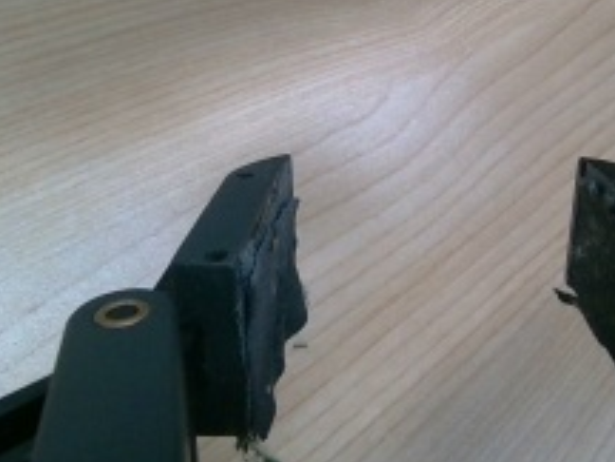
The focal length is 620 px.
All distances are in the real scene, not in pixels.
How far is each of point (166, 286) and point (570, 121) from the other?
179 millimetres

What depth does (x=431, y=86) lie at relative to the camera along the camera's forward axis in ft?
0.643

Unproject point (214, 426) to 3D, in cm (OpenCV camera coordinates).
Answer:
(-1.1, 2.5, 8.2)

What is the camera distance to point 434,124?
19.1cm

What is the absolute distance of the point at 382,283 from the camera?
167 millimetres

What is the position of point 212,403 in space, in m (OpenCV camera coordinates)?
(-0.012, 0.022, 0.081)

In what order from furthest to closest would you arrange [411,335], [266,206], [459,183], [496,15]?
[496,15]
[459,183]
[411,335]
[266,206]

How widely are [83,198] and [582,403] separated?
0.473 ft

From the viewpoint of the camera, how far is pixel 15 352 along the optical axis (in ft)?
0.451

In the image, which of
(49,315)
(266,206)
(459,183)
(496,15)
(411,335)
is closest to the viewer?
(266,206)

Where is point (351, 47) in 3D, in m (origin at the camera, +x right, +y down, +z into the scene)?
(0.014, -0.058, 0.192)

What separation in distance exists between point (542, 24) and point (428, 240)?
109mm

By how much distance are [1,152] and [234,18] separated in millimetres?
74

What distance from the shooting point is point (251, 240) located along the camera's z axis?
0.272ft

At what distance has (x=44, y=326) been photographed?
0.141 metres

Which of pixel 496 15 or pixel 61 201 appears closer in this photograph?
pixel 61 201

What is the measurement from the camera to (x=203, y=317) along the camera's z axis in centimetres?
7.7

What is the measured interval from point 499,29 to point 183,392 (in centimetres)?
19.5

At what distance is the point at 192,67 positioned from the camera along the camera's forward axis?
173 mm

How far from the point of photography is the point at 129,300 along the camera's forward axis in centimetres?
7.6

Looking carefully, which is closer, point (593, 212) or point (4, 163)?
point (593, 212)

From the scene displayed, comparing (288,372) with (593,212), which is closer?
(593,212)
